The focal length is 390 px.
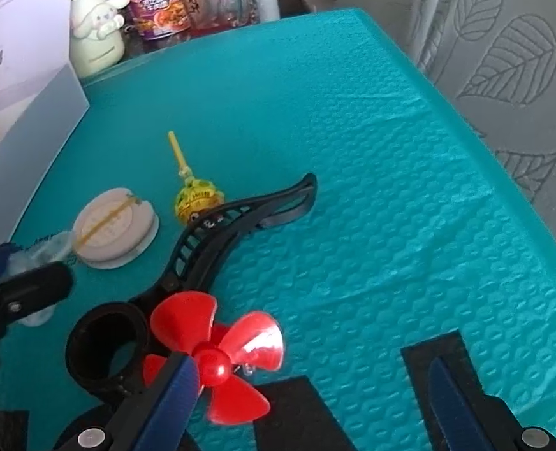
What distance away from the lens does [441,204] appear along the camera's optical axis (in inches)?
6.95

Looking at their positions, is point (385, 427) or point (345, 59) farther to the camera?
point (345, 59)

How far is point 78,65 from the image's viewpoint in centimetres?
42.1

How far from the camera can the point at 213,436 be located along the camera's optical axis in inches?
5.14

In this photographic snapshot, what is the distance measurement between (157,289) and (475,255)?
13.6 cm

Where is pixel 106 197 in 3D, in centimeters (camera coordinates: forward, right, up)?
(22.1, -10.4, 1.8)

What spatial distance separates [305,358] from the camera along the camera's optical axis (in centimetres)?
14.5

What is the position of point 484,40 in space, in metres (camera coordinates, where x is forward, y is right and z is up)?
(0.340, 0.211, 0.201)

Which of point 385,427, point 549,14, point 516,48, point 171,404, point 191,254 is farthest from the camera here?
point 516,48

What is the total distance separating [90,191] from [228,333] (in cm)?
18.2

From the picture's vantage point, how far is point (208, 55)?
14.23 inches

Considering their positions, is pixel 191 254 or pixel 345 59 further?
pixel 345 59

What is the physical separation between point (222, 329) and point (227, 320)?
0.034 m

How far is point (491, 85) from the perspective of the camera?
1.103 ft

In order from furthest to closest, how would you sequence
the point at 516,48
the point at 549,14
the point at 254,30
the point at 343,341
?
the point at 254,30
the point at 516,48
the point at 549,14
the point at 343,341

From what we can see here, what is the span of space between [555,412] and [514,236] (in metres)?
0.080

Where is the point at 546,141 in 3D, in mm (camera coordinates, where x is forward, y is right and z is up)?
(281, 232, 79)

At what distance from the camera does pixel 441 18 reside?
0.394m

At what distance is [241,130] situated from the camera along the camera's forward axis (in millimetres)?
259

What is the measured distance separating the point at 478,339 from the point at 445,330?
1.4cm

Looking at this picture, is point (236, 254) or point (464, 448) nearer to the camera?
point (464, 448)

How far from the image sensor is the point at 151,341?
0.137 metres

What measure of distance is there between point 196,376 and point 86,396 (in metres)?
0.080
